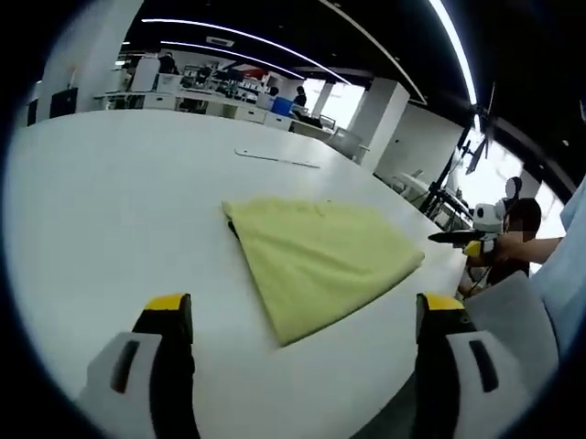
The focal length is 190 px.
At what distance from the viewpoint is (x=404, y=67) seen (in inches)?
100.94

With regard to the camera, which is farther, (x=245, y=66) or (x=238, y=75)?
(x=245, y=66)

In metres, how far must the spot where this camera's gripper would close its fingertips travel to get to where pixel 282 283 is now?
0.087

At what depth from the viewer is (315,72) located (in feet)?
18.155

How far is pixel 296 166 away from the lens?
580 mm

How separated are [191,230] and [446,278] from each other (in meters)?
0.525

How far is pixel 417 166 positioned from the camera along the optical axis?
4.205 m

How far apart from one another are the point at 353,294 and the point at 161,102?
2.345m

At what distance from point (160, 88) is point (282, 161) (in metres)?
2.030

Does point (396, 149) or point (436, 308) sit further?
point (396, 149)

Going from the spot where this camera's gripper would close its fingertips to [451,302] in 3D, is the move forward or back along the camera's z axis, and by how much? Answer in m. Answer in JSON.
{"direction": "back", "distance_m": 0.048}

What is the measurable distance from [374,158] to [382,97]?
5.053 ft

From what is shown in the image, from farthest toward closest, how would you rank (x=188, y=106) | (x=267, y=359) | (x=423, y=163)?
(x=423, y=163) → (x=188, y=106) → (x=267, y=359)

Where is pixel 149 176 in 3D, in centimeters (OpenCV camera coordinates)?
(-27.4, -7.0, 26.3)

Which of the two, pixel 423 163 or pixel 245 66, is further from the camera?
pixel 245 66

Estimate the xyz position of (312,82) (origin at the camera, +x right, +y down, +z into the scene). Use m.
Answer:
(0.393, -4.890, 5.885)

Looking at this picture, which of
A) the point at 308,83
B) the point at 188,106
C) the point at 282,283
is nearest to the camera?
the point at 282,283

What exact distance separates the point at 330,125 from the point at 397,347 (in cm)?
480.1

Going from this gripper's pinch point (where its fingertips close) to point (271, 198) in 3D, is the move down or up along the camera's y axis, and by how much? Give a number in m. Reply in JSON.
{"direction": "up", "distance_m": 0.083}

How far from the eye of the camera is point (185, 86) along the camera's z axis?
3399 mm

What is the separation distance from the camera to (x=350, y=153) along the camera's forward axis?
2.864 m

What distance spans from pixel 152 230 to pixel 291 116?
2777mm

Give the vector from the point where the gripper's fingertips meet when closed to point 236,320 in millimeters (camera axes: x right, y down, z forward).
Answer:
(-57, 45, 27)

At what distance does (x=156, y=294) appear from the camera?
13.0cm

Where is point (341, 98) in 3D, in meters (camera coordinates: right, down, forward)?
(1.247, -3.750, 5.268)

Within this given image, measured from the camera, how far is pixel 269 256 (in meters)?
0.232

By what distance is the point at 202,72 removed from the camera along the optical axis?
366.6 centimetres
